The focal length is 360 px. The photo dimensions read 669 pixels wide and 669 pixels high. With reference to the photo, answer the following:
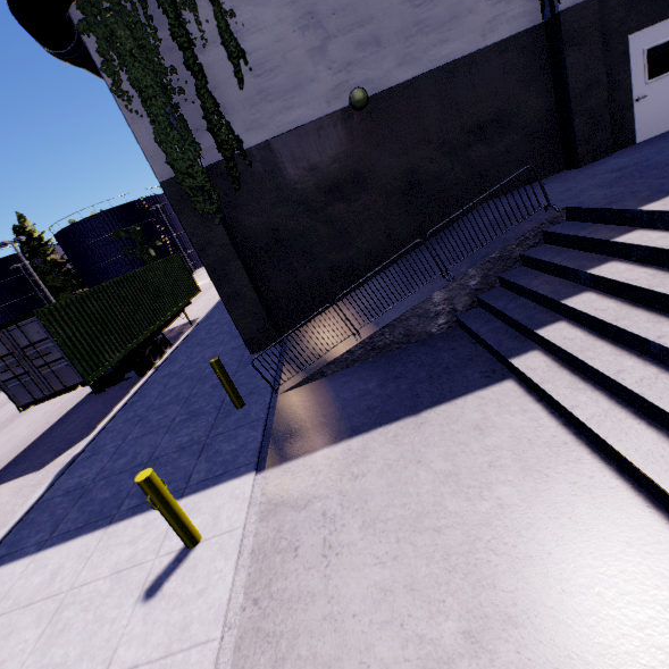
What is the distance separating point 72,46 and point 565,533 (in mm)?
12860

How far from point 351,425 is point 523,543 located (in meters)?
2.94

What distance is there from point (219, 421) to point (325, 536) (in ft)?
13.6

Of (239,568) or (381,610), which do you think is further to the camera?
(239,568)

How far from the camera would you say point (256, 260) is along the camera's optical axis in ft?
33.2

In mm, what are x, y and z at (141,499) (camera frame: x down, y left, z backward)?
(2726, 3190, -6138)

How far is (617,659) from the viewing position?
92.7 inches

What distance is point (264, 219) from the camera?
9.76m

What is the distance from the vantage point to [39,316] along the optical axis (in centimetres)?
990

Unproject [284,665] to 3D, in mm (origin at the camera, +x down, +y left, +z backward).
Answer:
(2801, 419, -3118)

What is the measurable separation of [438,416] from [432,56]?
8647 mm

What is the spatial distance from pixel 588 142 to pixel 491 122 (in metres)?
2.51

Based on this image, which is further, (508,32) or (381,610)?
(508,32)

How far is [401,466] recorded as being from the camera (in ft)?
15.0

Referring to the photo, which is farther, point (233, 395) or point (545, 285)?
point (233, 395)

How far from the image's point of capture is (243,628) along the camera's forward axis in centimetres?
354

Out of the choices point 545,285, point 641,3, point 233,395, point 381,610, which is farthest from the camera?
point 641,3

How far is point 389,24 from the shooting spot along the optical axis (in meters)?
8.38

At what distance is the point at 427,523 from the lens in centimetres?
375

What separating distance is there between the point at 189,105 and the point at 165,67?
0.85 meters

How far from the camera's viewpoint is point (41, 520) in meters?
6.77

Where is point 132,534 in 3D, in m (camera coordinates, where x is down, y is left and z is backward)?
(2.91, 2.94, -5.41)

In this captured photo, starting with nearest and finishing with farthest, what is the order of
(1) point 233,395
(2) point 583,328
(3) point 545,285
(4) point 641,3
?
(2) point 583,328 → (3) point 545,285 → (1) point 233,395 → (4) point 641,3
